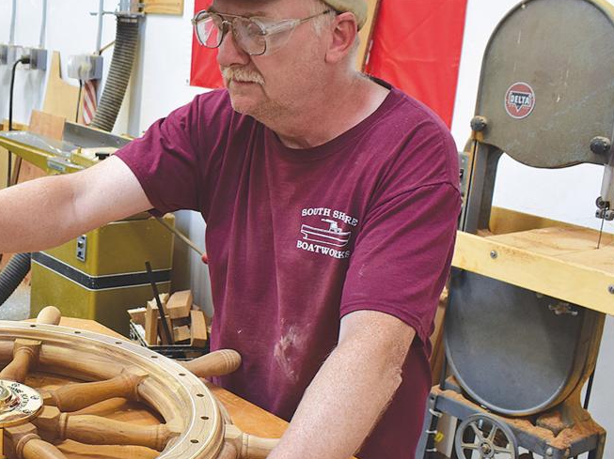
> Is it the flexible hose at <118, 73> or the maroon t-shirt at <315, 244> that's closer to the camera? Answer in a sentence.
Of the two, the flexible hose at <118, 73> and the maroon t-shirt at <315, 244>, the one nearest the camera is the maroon t-shirt.
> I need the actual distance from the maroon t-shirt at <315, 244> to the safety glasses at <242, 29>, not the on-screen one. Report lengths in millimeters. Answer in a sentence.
The maroon t-shirt at <315, 244> and the safety glasses at <242, 29> sit about 322 mm from each other.
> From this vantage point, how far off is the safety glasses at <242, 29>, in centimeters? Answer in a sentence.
The estimated depth of the safety glasses at <242, 29> from the camera is 188.2 cm.
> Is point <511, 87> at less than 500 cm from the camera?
yes
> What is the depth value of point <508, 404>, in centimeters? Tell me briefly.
Point <508, 404> appears at a camera distance of 273.2 cm.
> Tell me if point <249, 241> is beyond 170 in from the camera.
no
